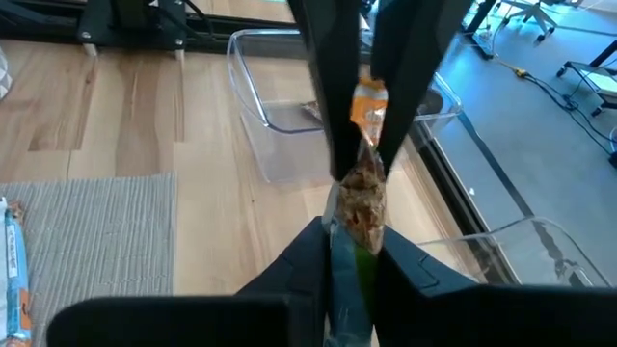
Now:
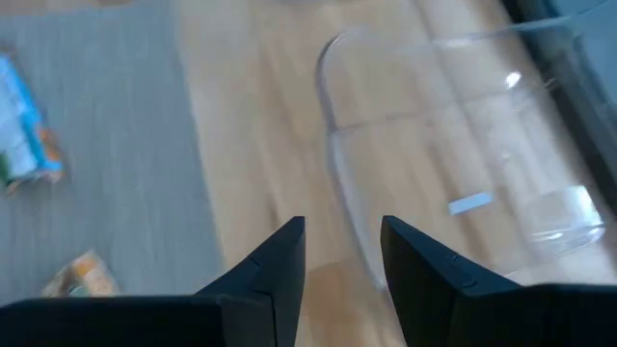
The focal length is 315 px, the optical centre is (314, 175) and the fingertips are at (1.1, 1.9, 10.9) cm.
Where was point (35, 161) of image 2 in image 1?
[6, 330]
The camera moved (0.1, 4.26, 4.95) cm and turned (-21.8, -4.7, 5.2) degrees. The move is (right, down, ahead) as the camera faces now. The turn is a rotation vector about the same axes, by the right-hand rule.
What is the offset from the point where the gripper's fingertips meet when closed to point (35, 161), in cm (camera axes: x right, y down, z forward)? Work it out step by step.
Same point in image 1: (6, 330)
Lens distortion: small
Corrected for the turn = (6, 330) rotated by (21.8, 4.7, -5.2) degrees = (89, 215)
Disparity in x = 89 − 35 = 54 px
Pixels from centre = 89 − 314 = -225 px
Depth = (focal length × move right − pixels from centre × move ahead) / disparity = (315 × 0.1 − (-225) × 4.95) / 54 = (31.5 − (-1113.75)) / 54 = 1145.25 / 54 = 21.2 cm
Right of the camera ≈ -19.2 cm
Down from the camera ≈ -1.0 cm
From the fingertips = (right, down, depth) − fingertips = (-19.2, -1.0, 21.2) − (1.1, 1.9, 10.9) = (-20.3, -2.9, 10.3) cm
Between the fingers? no
